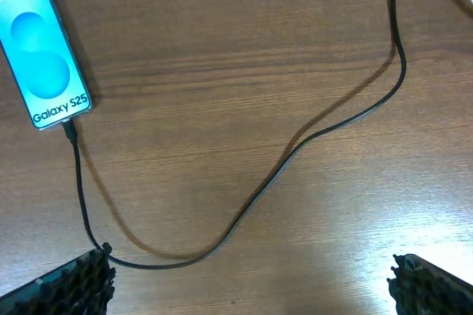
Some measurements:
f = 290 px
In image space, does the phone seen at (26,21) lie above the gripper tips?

yes

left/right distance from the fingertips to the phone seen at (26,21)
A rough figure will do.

left 24 cm

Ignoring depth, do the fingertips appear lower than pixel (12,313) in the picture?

no

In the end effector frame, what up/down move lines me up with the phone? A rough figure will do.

up 8 cm

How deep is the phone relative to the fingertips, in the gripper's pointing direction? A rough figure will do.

27 cm

